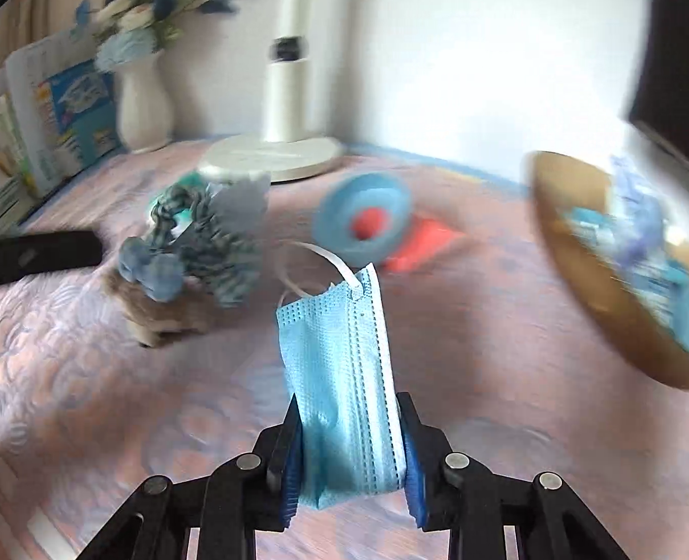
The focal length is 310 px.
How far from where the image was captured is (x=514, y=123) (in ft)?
1.05

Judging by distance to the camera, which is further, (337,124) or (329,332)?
(337,124)

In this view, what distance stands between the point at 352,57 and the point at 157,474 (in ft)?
1.44

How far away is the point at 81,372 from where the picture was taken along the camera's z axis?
130 mm

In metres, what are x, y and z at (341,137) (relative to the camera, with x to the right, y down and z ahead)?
(-0.004, -0.199, 0.408)

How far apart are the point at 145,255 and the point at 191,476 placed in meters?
0.10

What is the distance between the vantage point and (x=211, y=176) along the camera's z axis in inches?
10.95

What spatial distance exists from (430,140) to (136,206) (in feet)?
1.16

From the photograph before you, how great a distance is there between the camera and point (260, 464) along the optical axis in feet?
0.21

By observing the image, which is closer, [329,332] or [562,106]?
[329,332]

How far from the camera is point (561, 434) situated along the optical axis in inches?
4.70

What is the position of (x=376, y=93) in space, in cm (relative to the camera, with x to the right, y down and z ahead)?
(3.9, -24.3, 35.2)

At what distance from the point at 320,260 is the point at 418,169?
19.2cm

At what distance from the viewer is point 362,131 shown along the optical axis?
393 mm

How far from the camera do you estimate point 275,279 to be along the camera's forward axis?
18.8cm

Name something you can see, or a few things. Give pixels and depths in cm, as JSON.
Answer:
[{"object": "brown bowl", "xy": [614, 287], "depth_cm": 12.0}, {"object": "blue face mask", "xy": [344, 394], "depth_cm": 8.8}]

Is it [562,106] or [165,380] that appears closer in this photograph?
[165,380]

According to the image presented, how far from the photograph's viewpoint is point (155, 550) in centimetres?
3.5
